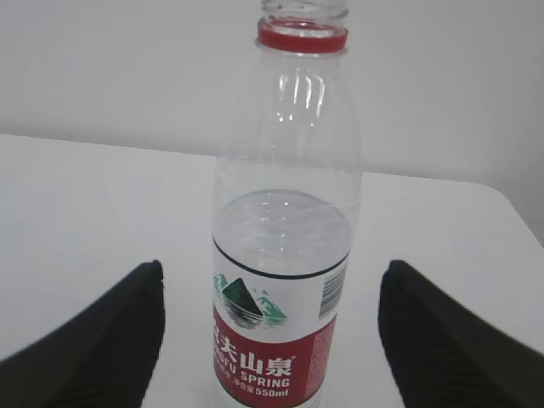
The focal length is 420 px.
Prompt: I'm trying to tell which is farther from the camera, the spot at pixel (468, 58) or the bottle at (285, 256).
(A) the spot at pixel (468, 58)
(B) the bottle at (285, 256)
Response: A

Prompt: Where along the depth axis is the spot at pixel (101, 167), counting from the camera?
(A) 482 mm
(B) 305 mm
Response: A

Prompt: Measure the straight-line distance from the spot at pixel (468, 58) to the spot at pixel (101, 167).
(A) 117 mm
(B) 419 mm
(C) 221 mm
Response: B

